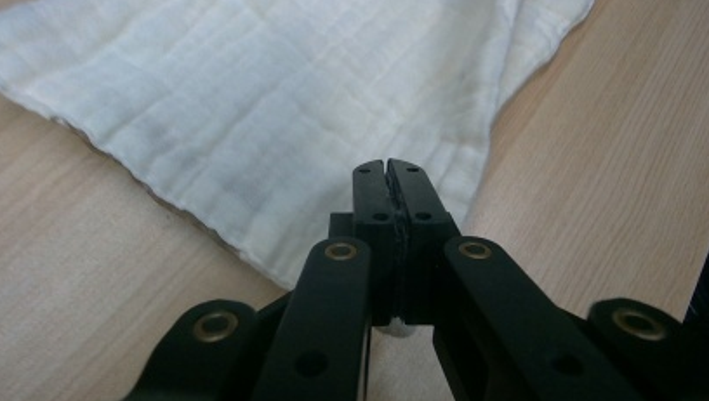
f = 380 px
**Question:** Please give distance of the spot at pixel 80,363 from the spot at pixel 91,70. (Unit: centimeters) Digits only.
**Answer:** 8.7

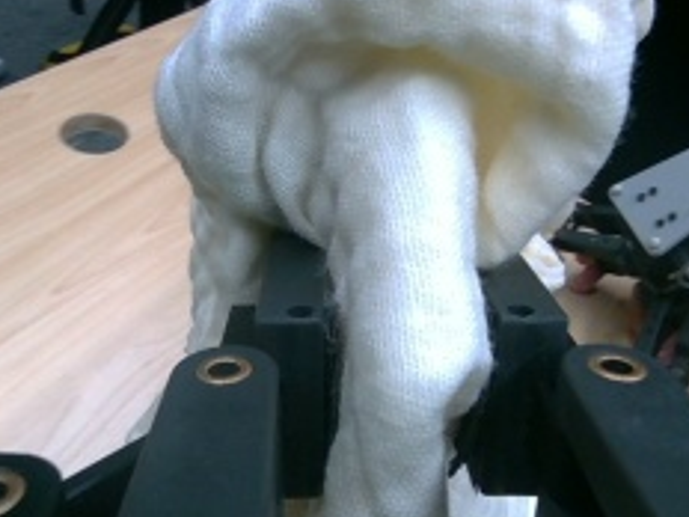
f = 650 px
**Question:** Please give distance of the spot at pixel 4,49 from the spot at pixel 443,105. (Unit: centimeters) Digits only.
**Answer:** 186.3

